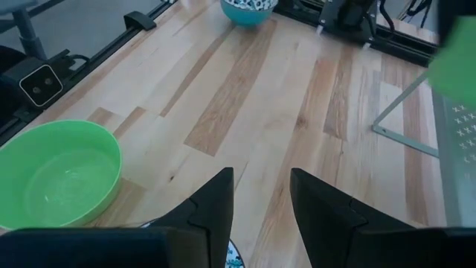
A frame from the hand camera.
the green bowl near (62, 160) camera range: 28.4cm
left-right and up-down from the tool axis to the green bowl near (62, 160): left by 22.0cm, down by 7.1cm
